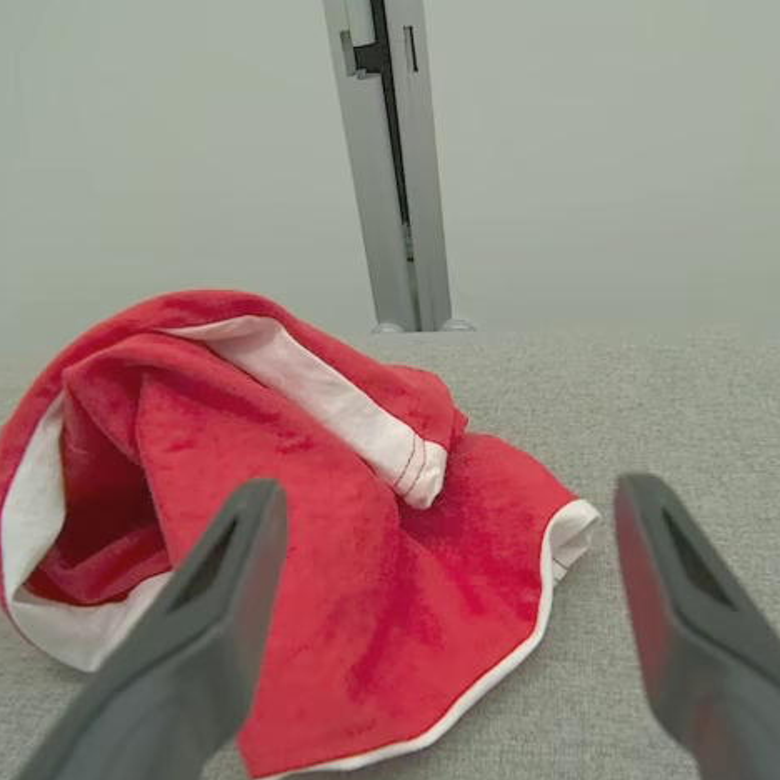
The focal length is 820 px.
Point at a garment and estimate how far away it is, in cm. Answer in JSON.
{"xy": [200, 394], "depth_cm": 25.1}
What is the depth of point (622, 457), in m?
0.338
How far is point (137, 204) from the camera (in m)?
0.786
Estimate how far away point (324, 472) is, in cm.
25.6
